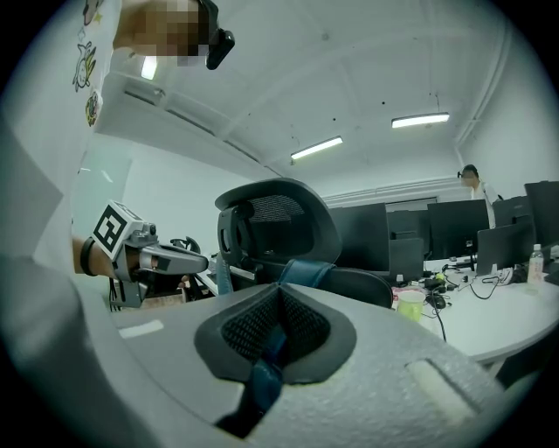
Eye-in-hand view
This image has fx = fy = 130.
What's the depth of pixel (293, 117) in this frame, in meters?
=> ~2.29 m
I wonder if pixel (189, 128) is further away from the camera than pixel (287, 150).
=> no
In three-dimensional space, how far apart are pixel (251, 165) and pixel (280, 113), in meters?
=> ~1.64 m
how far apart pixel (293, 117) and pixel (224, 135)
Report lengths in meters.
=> ~1.61 m
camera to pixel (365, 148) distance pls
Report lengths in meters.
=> ~2.74 m
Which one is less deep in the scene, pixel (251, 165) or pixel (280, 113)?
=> pixel (280, 113)
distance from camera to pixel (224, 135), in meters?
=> ~2.59 m
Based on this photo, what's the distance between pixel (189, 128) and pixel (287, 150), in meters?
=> ~2.45 m
